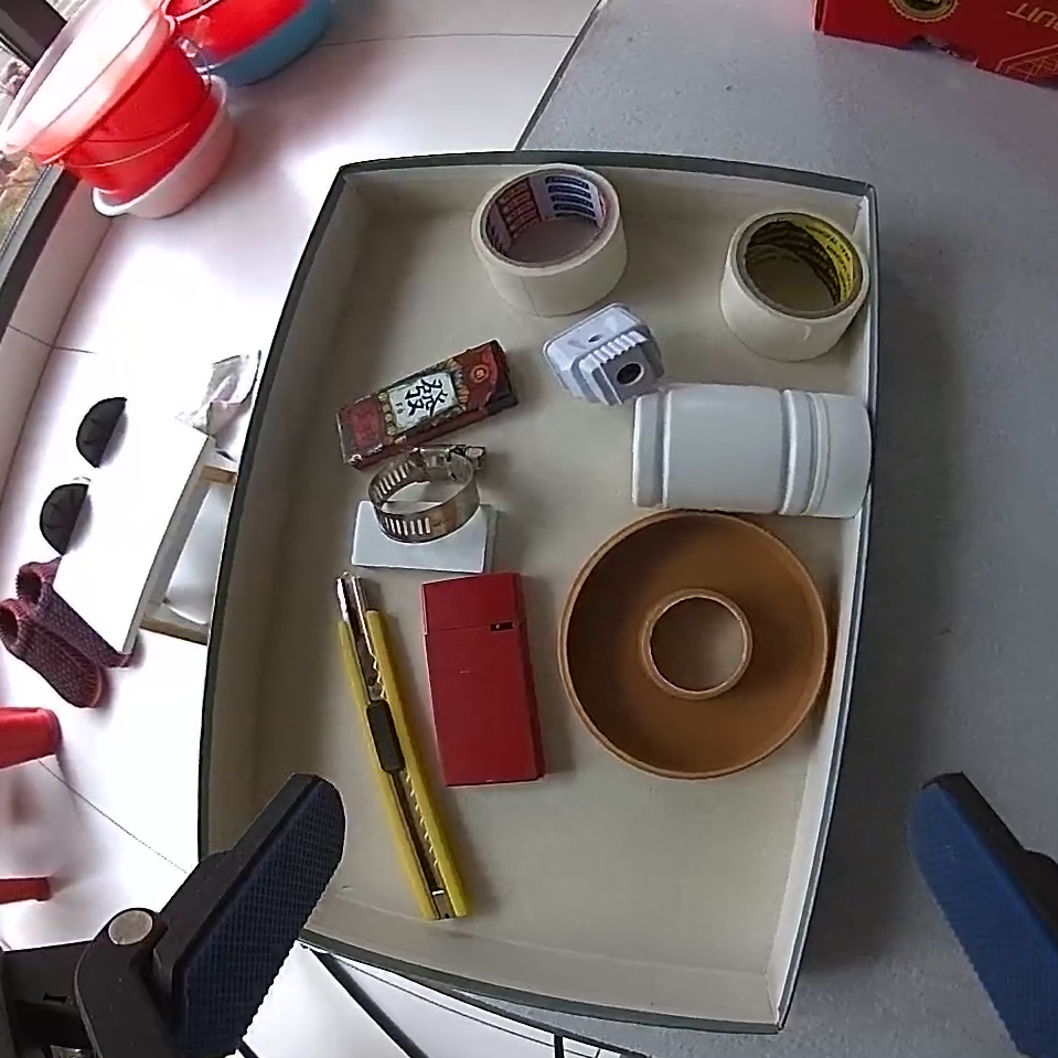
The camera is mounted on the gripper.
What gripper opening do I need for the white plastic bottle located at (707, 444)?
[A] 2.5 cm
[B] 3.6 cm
[B] 3.6 cm
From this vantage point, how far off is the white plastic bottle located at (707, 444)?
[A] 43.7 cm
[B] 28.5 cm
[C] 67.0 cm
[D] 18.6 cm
[D] 18.6 cm
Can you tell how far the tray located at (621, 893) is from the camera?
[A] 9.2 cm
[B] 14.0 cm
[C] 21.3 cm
[C] 21.3 cm
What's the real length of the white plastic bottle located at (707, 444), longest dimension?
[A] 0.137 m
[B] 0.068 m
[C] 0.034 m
[B] 0.068 m
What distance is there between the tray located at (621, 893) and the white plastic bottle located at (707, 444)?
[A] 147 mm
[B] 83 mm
[A] 147 mm
